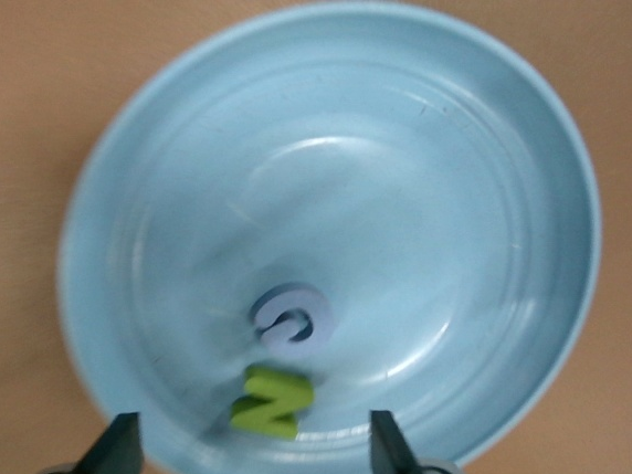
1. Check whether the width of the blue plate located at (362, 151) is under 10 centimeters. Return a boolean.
false
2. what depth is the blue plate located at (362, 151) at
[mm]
157
